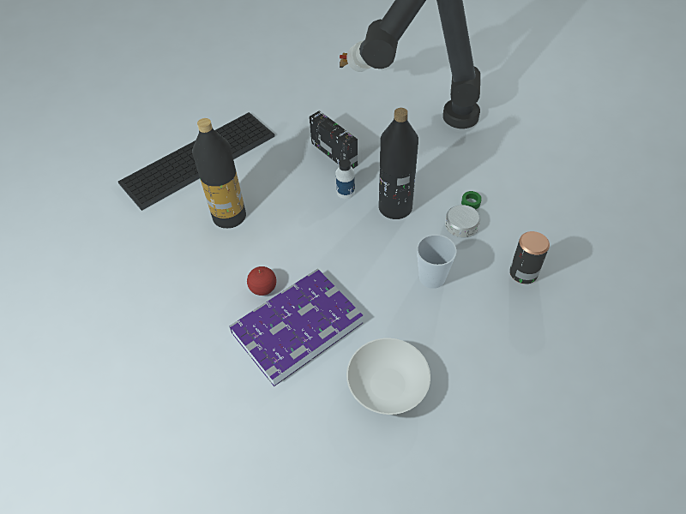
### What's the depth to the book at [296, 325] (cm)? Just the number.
133

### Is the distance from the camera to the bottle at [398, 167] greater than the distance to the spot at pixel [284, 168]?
no

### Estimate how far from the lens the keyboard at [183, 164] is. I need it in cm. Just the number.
167

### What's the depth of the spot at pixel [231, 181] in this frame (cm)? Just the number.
144

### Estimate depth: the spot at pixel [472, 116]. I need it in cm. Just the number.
173

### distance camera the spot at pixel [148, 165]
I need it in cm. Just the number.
168

